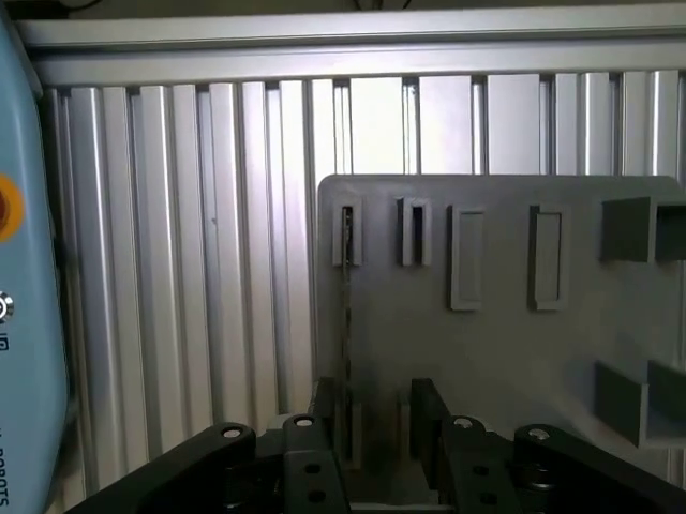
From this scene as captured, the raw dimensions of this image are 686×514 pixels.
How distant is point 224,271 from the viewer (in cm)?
24.9

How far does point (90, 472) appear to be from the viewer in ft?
0.840

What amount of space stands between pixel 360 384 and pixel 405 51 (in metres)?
0.194

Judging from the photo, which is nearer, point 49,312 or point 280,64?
point 49,312

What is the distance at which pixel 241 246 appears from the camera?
0.815ft

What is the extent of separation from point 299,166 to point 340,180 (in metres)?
0.027

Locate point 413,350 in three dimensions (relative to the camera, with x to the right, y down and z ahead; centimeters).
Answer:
(4.1, 5.1, 24.3)

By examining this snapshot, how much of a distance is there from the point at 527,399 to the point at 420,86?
19.2cm

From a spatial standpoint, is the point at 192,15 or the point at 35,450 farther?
the point at 192,15

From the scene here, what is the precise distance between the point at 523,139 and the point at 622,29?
0.083 m

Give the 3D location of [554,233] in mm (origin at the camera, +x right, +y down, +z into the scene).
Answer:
(117, -15, 231)

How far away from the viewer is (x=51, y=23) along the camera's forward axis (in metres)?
0.238

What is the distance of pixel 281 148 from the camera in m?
0.245

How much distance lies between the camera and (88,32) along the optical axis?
0.238 metres

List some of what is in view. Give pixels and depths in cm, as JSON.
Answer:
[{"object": "ram", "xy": [346, 311], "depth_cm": 23.9}]

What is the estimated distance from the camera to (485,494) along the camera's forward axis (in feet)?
0.246

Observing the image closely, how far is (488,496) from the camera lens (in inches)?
2.95

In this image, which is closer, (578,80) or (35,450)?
(35,450)
